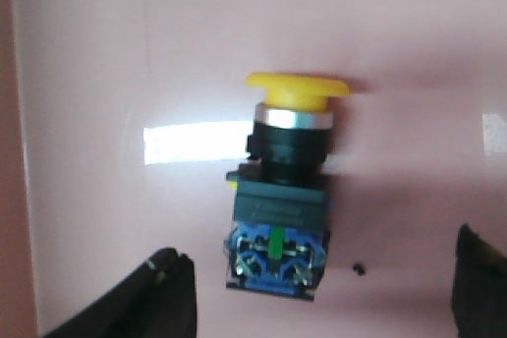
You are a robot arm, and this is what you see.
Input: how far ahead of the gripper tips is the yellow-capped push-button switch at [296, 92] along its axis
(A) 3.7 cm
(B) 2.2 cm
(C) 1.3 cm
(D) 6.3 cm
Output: (D) 6.3 cm
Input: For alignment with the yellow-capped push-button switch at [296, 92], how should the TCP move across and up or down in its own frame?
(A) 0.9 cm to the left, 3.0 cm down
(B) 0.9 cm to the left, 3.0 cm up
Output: (B) 0.9 cm to the left, 3.0 cm up
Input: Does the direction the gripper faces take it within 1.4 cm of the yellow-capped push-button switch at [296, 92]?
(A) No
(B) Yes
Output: (A) No
